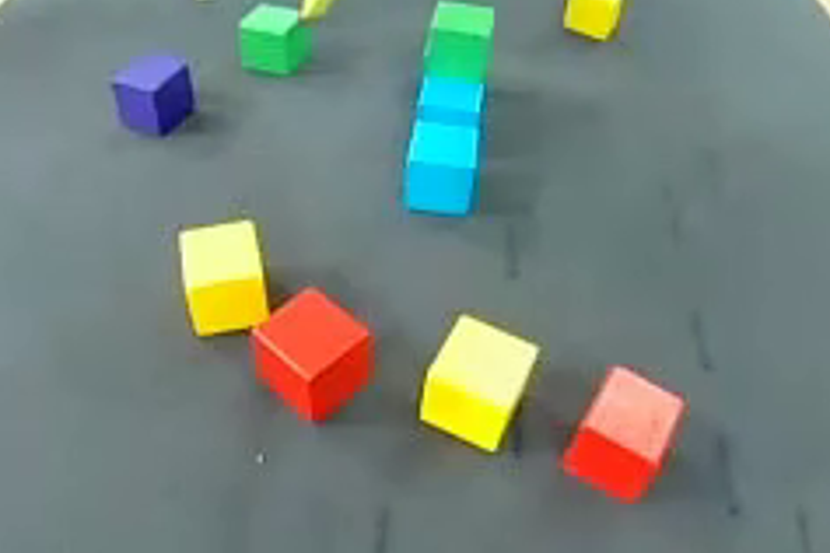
[request] Left or right: in which direction does the red cube @ (628, 432) need to move to be horizontally centred, with the camera kept still?
A. left
B. right
[reply] A. left
[request] Would the yellow cube @ (481, 372) be narrow enough to fit between fingers spread 0.5 inches apart?
A. Yes
B. No
[reply] B. No
[request] If the camera stays put, does the purple cube @ (152, 92) need to go right or left to end up horizontally centred?
A. left
B. right
[reply] B. right
[request] The purple cube @ (152, 92) stays where it is. Does the green cube @ (457, 50) need to be moved left or right to reach it?
A. right
B. left
[reply] B. left
